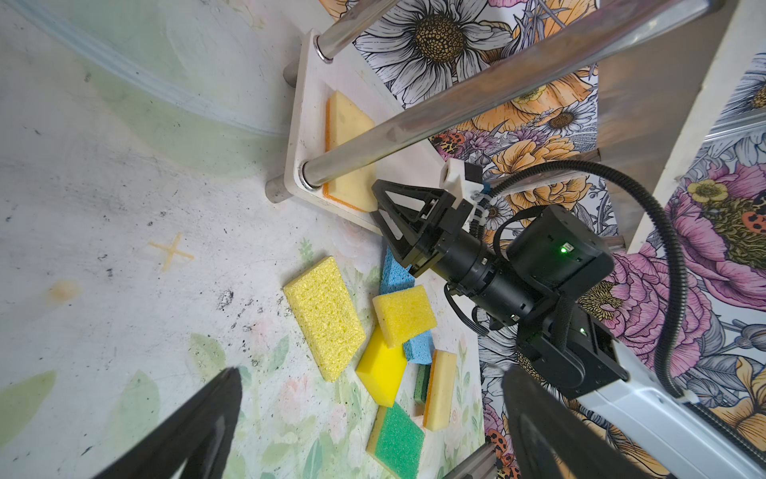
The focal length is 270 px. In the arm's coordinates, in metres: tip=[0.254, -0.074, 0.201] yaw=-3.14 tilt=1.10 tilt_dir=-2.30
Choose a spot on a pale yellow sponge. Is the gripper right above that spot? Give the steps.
Pale yellow sponge: pixel (349, 188)
Spot straight below the gripper: (174, 340)
Gap right in the picture ≈ 0.111 m
Gap up in the picture ≈ 0.137 m
Picture right, in the arm's axes = (cos(yaw), sin(yaw)) = (cos(-3.14), sin(-3.14)) = (-1.000, -0.002)
Picture up, in the arm's axes = (-sin(yaw), cos(yaw)) = (0.002, -1.000)
Move = gap right × picture right + gap up × picture up = 0.111 × (-1.000, -0.002) + 0.137 × (0.002, -1.000) = (-0.111, -0.137) m
New position = tip + move = (0.254, -0.074) + (-0.111, -0.137) = (0.143, -0.211) m
Length of the move = √((-0.111)² + (-0.137)²) = 0.176 m
Lined up (within 0.02 m)? 0.176 ≥ 0.02, so no
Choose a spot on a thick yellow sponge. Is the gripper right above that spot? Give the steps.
Thick yellow sponge: pixel (317, 293)
Spot straight below the gripper: (174, 340)
Gap right in the picture ≈ 0.134 m
Gap up in the picture ≈ 0.038 m
Picture right, in the arm's axes = (cos(yaw), sin(yaw)) = (cos(-3.14), sin(-3.14)) = (-1.000, -0.002)
Picture up, in the arm's axes = (-sin(yaw), cos(yaw)) = (0.002, -1.000)
Move = gap right × picture right + gap up × picture up = 0.134 × (-1.000, -0.002) + 0.038 × (0.002, -1.000) = (-0.134, -0.038) m
New position = tip + move = (0.254, -0.074) + (-0.134, -0.038) = (0.120, -0.112) m
Length of the move = √((-0.134)² + (-0.038)²) = 0.139 m
Lined up (within 0.02 m)? 0.139 ≥ 0.02, so no
